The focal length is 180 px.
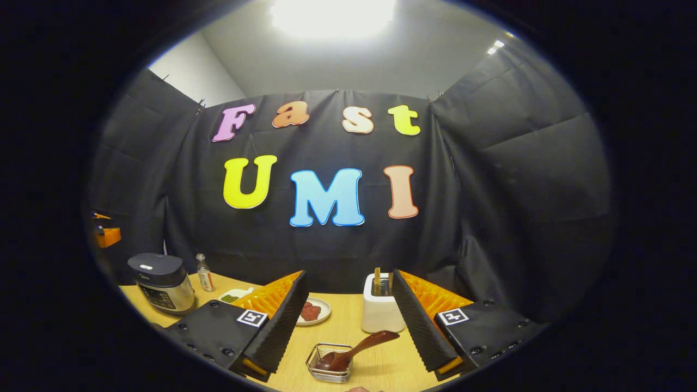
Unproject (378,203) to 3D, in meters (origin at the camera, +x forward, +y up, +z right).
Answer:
(0.836, -0.023, 0.135)

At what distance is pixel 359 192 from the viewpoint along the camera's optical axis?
0.841 meters

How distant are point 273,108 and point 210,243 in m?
1.002

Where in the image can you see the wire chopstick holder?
[329, 370]

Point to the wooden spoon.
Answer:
[356,351]

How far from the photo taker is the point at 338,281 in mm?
740

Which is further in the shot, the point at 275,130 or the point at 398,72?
the point at 398,72

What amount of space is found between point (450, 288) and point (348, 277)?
21.52 inches

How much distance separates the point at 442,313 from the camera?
2.44 inches

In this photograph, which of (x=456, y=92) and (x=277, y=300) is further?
(x=456, y=92)

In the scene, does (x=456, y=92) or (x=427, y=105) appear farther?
(x=427, y=105)

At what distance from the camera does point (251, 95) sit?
1784 mm

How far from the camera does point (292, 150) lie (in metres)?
0.852

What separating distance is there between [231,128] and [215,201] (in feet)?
1.731

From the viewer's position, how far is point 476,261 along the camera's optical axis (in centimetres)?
62.2

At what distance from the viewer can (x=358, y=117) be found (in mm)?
966

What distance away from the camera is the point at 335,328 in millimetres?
395

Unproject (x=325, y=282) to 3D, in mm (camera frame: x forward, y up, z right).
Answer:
(735, -445, -119)

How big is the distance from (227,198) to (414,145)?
1099 millimetres
